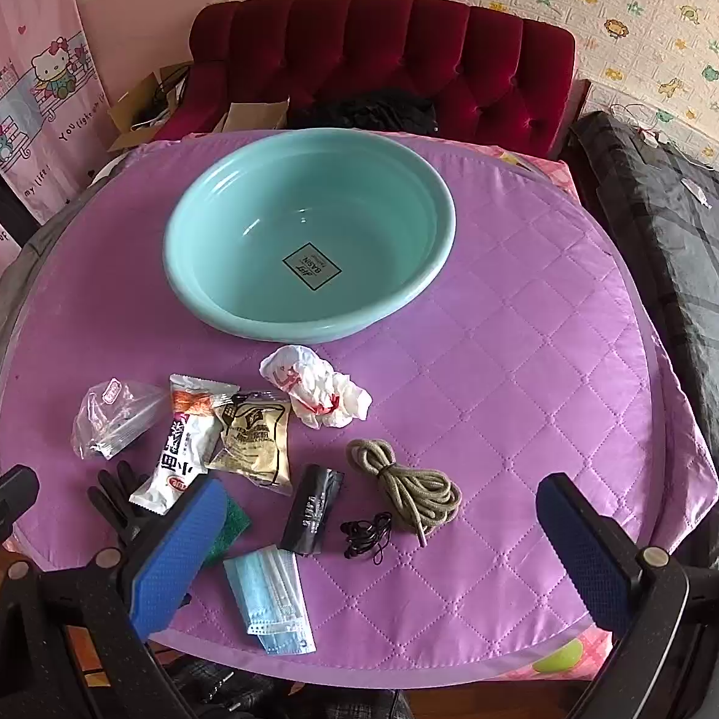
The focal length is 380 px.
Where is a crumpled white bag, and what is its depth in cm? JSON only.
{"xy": [317, 392], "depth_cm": 29.9}
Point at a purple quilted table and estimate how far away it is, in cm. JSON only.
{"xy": [514, 372], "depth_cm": 35.1}
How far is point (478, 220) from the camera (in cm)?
43.4
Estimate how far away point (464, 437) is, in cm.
32.5
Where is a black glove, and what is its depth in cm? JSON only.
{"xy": [113, 497], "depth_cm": 26.7}
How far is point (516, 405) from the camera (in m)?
0.337
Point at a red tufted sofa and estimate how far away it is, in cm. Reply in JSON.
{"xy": [391, 45], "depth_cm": 81.9}
